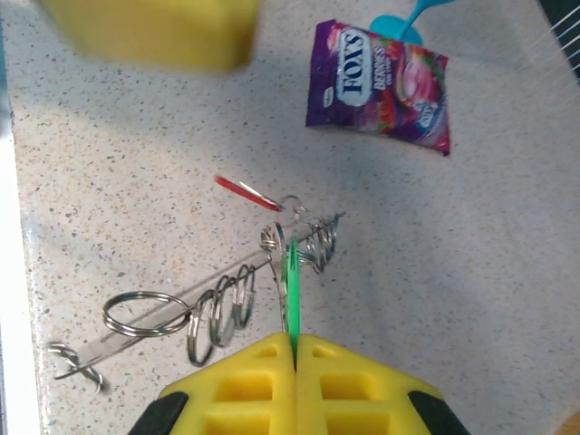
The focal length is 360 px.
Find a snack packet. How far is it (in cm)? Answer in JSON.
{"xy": [375, 83], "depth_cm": 36.3}
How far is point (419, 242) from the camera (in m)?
0.359
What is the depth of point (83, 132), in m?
0.298
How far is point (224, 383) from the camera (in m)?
0.069
